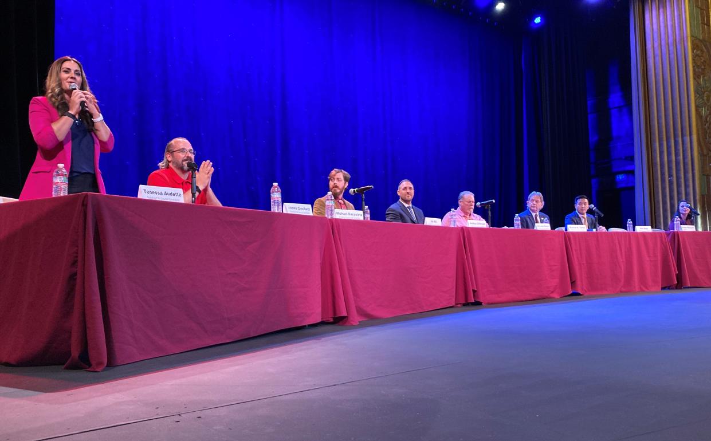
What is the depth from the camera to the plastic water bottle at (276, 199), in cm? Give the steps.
Opposite edges: (275, 182), (276, 212)
True size parallel to the image plane ≈ 17.1 cm
Size in the image = sqrt((276 - 275)^2 + (212 - 182)^2) = 30 px
Focal length ≈ 580 px
Distance from the camera = focal length * true size / size in the image = 580 * 17.1 / 30 = 330.6 cm
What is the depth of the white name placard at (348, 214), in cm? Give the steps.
Opposite edges: (334, 213), (363, 215)
True size parallel to the image plane ≈ 16.9 cm
Size in the image = sqrt((363 - 334)^2 + (215 - 213)^2) = 29 px
Distance from the camera = focal length * true size / size in the image = 580 * 16.9 / 29 = 338.0 cm
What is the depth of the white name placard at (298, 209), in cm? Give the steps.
Opposite edges: (282, 207), (312, 210)
True size parallel to the image plane ≈ 15.9 cm
Size in the image = sqrt((312 - 282)^2 + (210 - 207)^2) = 30 px
Distance from the camera = focal length * true size / size in the image = 580 * 15.9 / 30 = 307.4 cm
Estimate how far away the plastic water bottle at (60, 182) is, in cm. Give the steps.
Opposite edges: (60, 163), (60, 196)
True size parallel to the image plane ≈ 12.8 cm
Size in the image = 196 - 163 = 33 px
Distance from the camera = focal length * true size / size in the image = 580 * 12.8 / 33 = 225.0 cm
